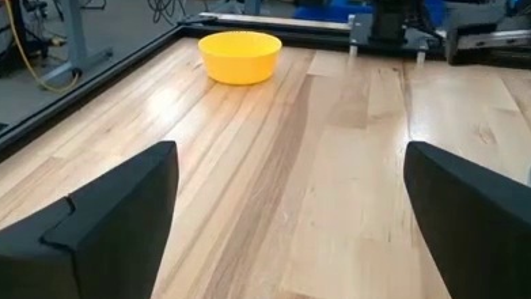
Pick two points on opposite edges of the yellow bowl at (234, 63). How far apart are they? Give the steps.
Real size ≈ 10.1 cm
Opposite edges: (203, 58), (276, 58)
Apparent size = 276 − 203 = 73 px
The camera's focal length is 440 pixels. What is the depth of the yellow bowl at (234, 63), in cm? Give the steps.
Distance = focal length × real size ÷ apparent size = 440 × 10.1 ÷ 73 = 60.9 cm
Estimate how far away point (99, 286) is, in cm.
6.6
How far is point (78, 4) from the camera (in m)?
2.64
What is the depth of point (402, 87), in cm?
60.7
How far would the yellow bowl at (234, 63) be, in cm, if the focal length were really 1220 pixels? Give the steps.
Distance = focal length × real size ÷ apparent size = 1220 × 10.1 ÷ 73 = 168.8 cm
